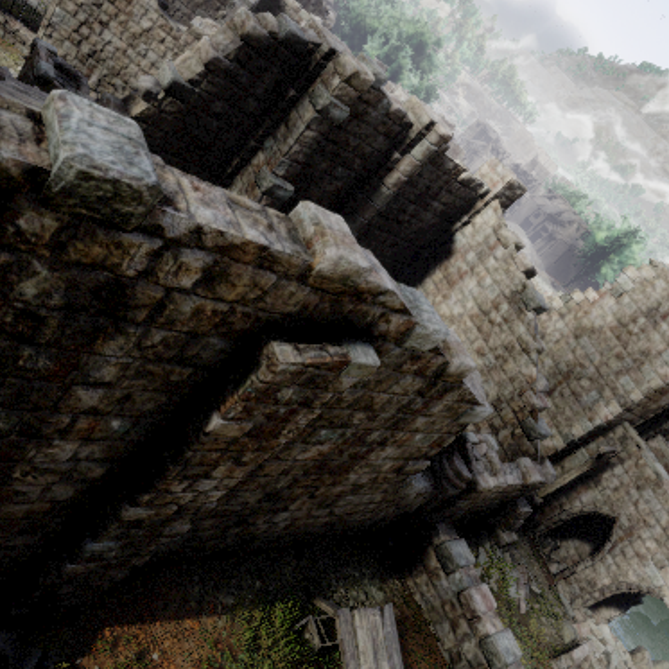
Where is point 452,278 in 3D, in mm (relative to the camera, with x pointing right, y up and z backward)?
(4419, 2070, -21382)

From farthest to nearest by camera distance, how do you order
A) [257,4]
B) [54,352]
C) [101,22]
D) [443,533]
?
[257,4] > [101,22] > [443,533] > [54,352]

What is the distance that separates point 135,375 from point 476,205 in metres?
17.8

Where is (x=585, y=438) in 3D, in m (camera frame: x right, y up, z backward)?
(9.69, -4.01, -22.20)

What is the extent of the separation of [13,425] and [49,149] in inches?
118

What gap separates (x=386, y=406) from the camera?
8.54 meters

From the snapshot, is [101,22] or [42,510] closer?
[42,510]

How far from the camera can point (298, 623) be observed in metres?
11.3

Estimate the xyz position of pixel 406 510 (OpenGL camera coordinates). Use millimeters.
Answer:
(1774, -4323, -14151)

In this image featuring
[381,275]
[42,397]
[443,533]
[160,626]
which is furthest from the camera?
[443,533]

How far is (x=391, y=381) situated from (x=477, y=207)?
14.8m

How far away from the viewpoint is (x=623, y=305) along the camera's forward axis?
22044 millimetres

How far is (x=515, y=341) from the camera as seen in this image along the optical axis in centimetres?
1936

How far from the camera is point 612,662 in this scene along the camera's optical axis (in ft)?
63.2

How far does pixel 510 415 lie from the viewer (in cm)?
1909

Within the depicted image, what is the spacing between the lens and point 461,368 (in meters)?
8.30

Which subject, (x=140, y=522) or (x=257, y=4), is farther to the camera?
(x=257, y=4)

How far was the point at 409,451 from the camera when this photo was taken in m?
10.7

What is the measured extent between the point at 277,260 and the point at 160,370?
1684 millimetres

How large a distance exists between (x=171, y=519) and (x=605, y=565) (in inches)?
743

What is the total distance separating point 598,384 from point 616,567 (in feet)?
21.6

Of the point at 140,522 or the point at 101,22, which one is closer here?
the point at 140,522

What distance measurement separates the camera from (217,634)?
1055cm
